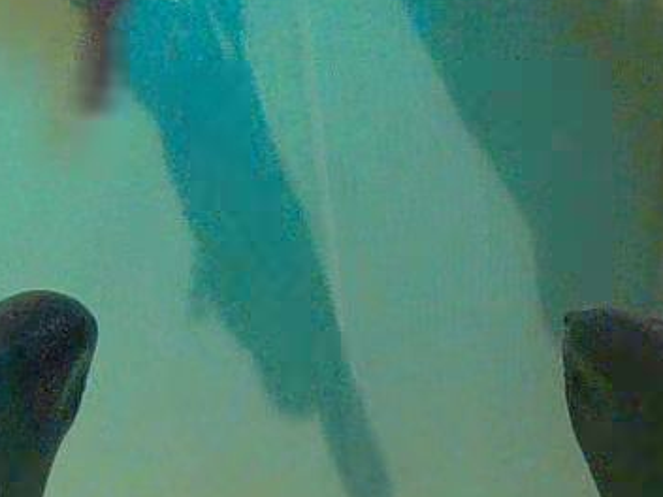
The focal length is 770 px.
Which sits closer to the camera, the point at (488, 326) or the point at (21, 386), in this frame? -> the point at (21, 386)
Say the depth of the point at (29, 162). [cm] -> about 18.9 cm
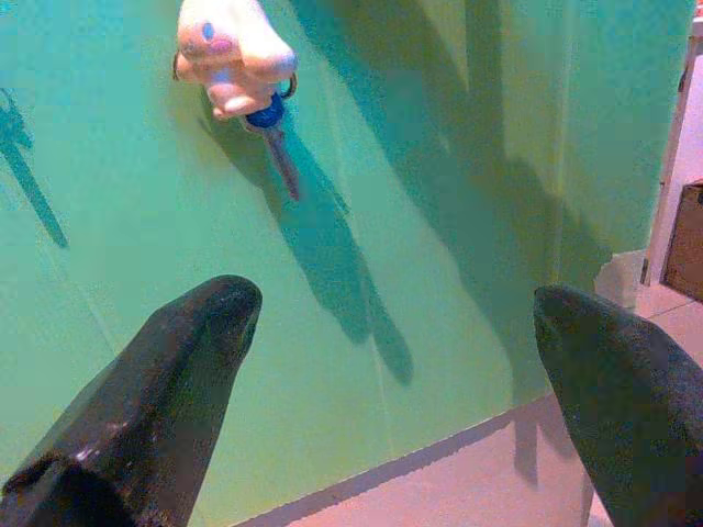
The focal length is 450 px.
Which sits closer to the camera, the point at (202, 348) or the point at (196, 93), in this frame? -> the point at (202, 348)
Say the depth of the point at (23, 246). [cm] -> about 17.8 cm
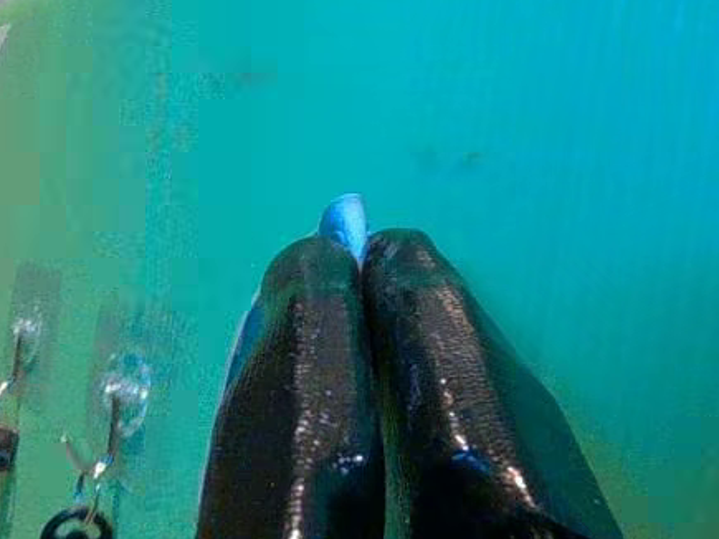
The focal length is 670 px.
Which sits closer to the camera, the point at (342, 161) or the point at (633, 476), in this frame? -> the point at (633, 476)
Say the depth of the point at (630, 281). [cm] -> about 9.4 cm
